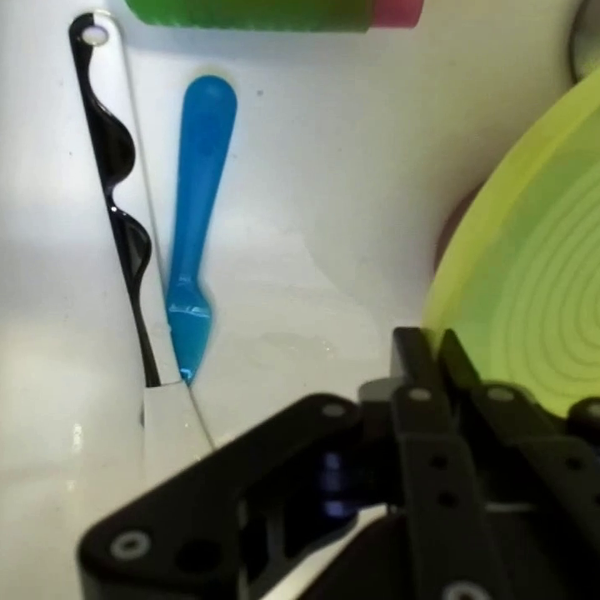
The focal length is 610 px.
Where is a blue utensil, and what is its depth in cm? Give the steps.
Position in the image: (211, 102)
Edges: (180, 369), (213, 76)
Apparent size = sqrt((213 - 180)^2 + (369 - 76)^2) = 295 px
Actual size: about 13.6 cm
Depth = focal length * actual size / apparent size = 610 * 13.6 / 295 = 28.1 cm
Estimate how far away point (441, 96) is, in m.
0.274
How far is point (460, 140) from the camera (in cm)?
28.3
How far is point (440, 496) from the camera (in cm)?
8.8
